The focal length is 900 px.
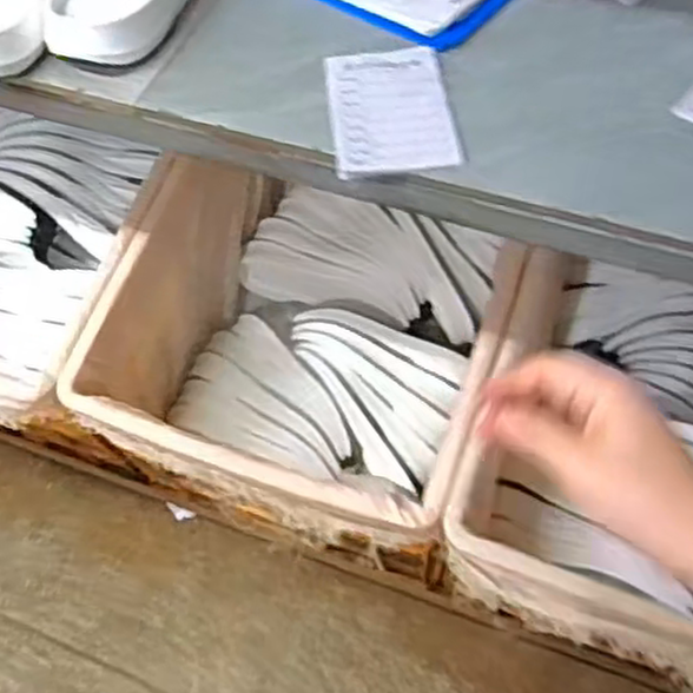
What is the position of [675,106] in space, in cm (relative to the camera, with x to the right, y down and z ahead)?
(23.6, -17.4, 64.3)

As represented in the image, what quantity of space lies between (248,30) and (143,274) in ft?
1.586

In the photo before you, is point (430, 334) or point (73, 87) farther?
point (430, 334)

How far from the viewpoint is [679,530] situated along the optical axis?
38.5 cm

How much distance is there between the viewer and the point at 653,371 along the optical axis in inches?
52.16

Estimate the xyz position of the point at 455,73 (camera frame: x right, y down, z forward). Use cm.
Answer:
(8.2, -20.8, 67.2)

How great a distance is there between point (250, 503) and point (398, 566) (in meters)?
0.380

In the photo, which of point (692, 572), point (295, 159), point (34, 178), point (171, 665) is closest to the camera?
point (692, 572)

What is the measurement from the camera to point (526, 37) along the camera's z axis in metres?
0.695

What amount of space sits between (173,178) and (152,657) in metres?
0.744

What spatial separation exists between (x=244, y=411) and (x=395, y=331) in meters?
0.258

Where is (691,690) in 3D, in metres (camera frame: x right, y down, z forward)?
(0.339, 0.336, 0.924)

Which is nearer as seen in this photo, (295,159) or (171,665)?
(295,159)

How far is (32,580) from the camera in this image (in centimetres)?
144.0

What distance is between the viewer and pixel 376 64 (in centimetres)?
67.0

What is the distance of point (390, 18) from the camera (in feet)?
2.308

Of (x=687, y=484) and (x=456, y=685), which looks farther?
(x=456, y=685)

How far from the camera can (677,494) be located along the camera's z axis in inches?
15.25

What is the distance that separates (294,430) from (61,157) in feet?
1.709

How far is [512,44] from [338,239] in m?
0.737

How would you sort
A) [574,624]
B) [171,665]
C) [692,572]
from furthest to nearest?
[171,665] > [574,624] > [692,572]

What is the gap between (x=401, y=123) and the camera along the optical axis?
0.637 meters

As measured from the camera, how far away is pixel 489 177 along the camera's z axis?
621 millimetres
